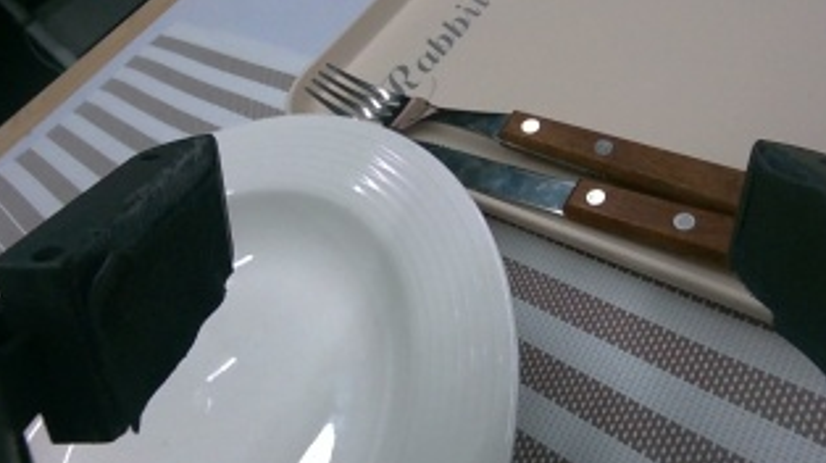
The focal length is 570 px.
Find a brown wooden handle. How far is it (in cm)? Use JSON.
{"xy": [701, 182], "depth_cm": 16.8}
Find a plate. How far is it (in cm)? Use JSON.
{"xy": [335, 398], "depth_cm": 17.7}
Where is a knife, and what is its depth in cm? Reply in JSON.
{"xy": [677, 227], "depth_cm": 16.3}
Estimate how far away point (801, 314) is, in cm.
8.2
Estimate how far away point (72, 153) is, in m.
0.337
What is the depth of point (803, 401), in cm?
13.8
